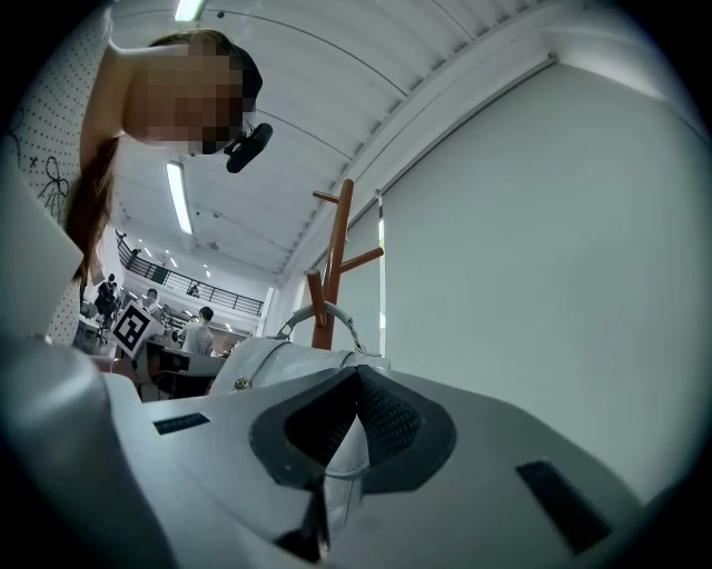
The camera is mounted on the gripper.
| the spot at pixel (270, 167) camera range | 1403 millimetres. |
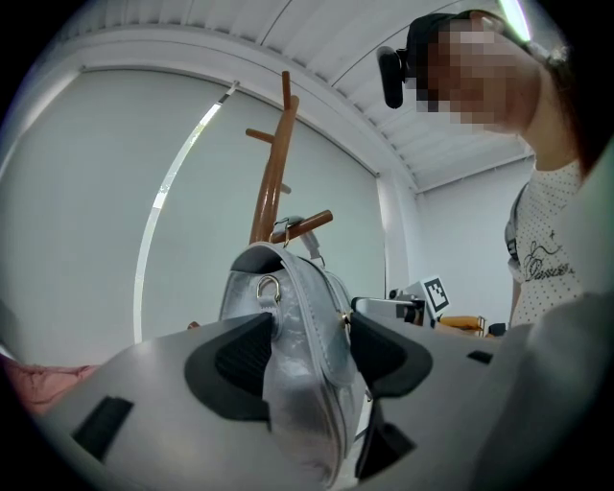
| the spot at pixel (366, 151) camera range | 1381 millimetres. |
